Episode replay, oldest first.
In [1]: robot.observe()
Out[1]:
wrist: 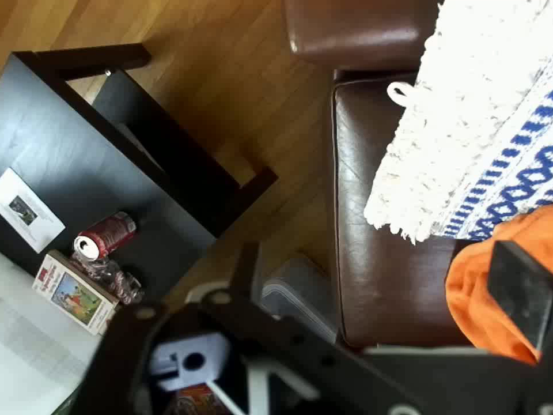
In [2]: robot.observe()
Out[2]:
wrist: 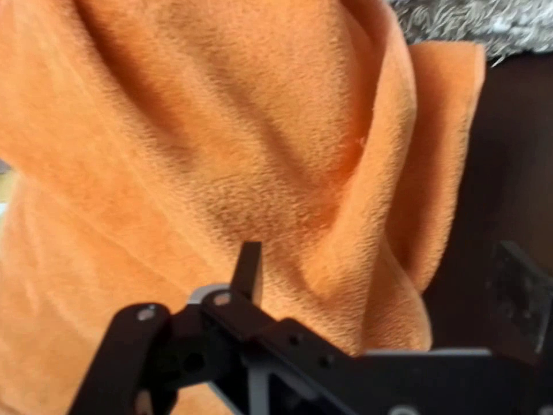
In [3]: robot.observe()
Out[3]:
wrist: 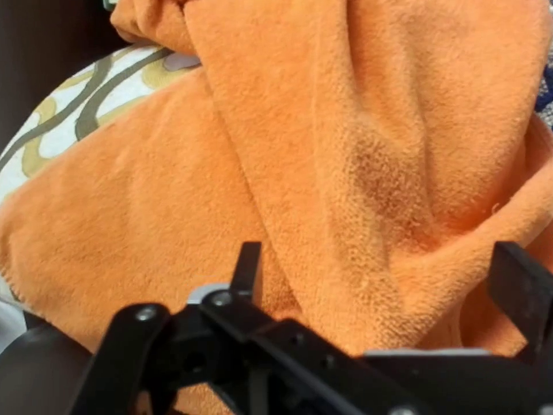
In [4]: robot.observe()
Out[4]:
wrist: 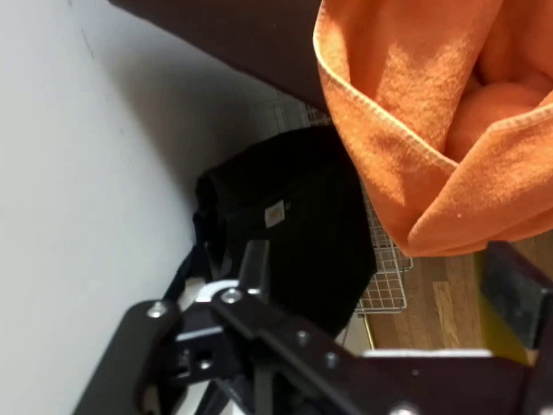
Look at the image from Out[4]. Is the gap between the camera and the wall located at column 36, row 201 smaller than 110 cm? yep
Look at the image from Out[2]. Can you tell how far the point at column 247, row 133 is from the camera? about 20 cm
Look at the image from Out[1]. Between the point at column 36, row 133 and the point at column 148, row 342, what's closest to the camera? the point at column 148, row 342
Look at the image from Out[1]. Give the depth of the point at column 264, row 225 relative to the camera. about 140 cm
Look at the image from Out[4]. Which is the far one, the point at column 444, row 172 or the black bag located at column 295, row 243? the black bag located at column 295, row 243
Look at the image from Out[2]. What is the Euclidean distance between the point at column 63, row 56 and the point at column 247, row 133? about 10 cm
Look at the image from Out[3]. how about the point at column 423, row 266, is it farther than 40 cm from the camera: nope
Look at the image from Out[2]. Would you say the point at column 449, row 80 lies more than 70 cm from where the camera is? nope
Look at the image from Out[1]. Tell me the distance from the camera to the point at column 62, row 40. about 138 cm
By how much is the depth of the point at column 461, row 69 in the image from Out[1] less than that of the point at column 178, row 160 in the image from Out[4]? 27 cm
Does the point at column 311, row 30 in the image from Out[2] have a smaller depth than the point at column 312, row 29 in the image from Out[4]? yep
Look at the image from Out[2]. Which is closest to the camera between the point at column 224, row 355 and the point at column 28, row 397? the point at column 224, row 355
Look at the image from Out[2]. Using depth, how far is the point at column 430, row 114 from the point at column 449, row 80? about 3 cm
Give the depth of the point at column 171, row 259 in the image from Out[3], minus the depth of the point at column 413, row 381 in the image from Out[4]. 18 cm
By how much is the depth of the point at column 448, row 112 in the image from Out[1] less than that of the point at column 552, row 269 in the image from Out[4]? 74 cm
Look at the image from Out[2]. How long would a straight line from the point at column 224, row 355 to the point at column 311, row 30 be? about 17 cm
